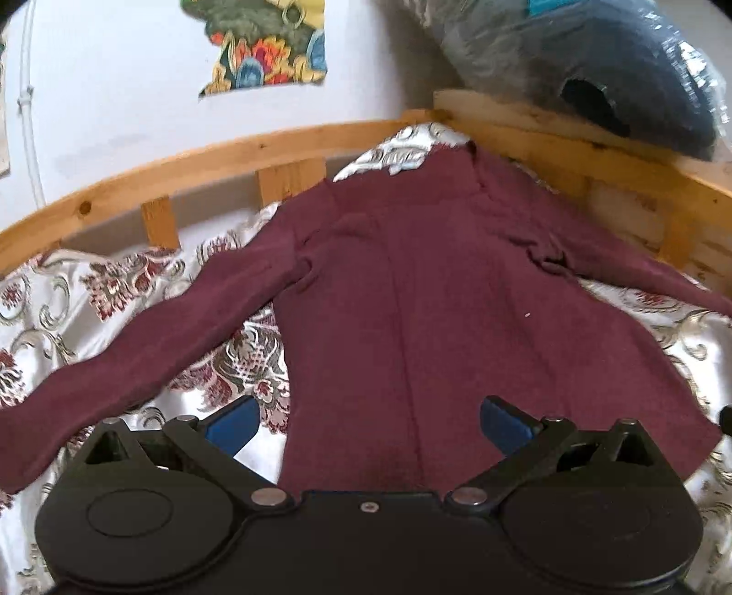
From the camera's viewpoint, the closer of the floral satin bedspread located at column 137, row 283 and the point at column 324, row 56 is the floral satin bedspread located at column 137, row 283.
The estimated distance from the maroon long-sleeved dress located at column 411, row 293 to the point at column 274, row 307 is 5.7 inches.
The point at column 487, row 329 has a depth from the camera of 12.7 inches.
